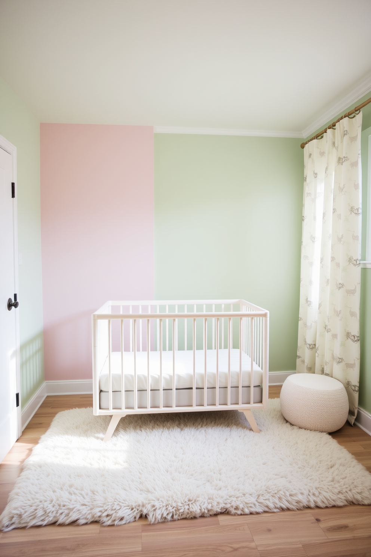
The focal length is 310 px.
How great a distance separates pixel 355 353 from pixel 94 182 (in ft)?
8.51

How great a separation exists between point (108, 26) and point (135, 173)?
1.31 m

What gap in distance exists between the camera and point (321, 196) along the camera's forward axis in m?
2.77

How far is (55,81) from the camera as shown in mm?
2180

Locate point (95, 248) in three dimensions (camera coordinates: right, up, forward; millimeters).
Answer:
(-837, 277, 2904)

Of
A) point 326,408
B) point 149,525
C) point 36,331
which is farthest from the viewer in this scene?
point 36,331

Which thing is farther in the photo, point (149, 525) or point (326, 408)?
point (326, 408)

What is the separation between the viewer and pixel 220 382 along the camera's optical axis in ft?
7.18

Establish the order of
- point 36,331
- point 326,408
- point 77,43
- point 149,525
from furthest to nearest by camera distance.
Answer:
point 36,331, point 326,408, point 77,43, point 149,525

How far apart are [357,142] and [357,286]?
3.40 feet

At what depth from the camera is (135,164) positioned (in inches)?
115

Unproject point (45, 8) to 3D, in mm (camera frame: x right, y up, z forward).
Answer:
(-694, 1334, 1543)

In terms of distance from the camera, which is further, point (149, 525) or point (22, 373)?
point (22, 373)

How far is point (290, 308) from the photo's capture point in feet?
10.4

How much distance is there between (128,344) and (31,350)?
32.1 inches

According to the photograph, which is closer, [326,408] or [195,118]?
[326,408]

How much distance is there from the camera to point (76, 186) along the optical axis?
2.86m

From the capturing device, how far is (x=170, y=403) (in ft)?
7.09

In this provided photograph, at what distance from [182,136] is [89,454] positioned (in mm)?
2713

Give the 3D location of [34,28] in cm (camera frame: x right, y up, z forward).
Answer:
(-81, 134, 168)

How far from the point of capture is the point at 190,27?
1.67 m

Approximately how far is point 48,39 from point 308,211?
2343mm

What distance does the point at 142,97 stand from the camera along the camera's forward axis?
7.86ft
